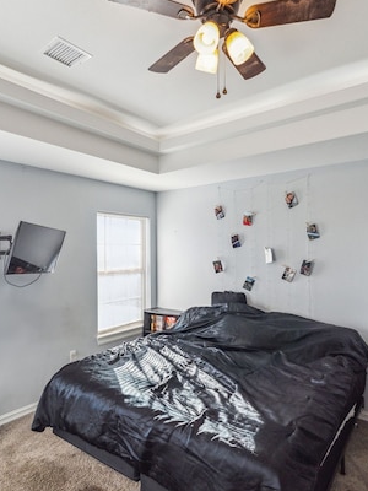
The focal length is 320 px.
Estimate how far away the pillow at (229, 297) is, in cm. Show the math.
Endpoints: (210, 298), (247, 297)
Real span ≈ 40.6 cm
Apparent span = sqrt((247 - 210)^2 + (298 - 297)^2) = 37 px
Distance from the camera = focal length * real span / apparent span = 320 * 40.6 / 37 = 351.1 cm
